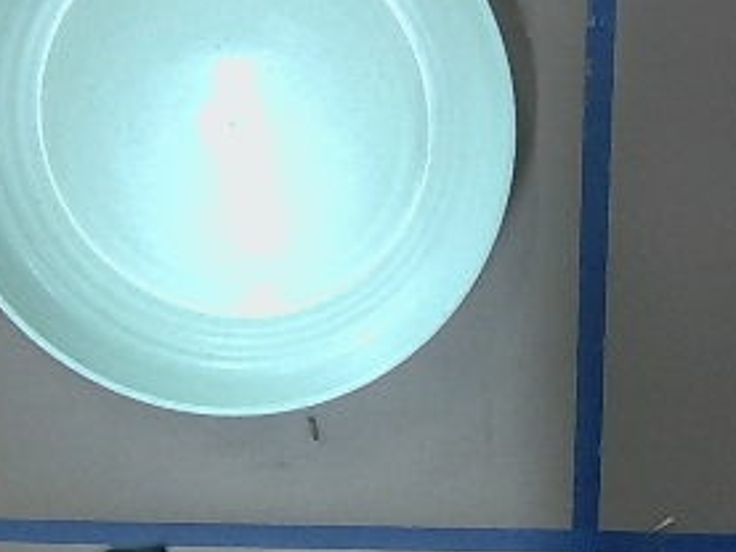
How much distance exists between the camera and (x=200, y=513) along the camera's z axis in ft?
1.562

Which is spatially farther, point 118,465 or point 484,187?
point 118,465

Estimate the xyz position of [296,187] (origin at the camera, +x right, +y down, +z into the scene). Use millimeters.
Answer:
(-25, -31, 433)

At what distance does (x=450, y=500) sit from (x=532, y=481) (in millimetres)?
32

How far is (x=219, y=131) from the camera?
1.417 feet

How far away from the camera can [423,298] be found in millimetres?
427

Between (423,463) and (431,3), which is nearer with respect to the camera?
(431,3)

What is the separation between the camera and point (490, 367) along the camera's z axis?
44.9 cm

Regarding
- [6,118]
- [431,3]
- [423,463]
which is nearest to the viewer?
[431,3]

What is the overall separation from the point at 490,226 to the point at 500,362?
0.059 meters

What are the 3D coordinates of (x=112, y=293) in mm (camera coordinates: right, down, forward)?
(-90, 6, 446)

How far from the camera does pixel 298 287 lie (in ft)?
1.448

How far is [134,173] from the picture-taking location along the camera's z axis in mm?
438

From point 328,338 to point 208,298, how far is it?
45 millimetres

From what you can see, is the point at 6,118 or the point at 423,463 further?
the point at 423,463

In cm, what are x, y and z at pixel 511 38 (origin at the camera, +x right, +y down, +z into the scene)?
(4.9, -8.0, 41.8)

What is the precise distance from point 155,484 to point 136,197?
0.365ft

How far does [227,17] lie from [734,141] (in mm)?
177

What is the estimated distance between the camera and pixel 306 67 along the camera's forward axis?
1.388 ft

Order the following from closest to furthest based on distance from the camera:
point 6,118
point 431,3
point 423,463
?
point 431,3, point 6,118, point 423,463

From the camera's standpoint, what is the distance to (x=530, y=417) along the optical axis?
452 mm

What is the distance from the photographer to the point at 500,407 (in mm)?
452

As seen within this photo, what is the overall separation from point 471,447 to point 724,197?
129 mm
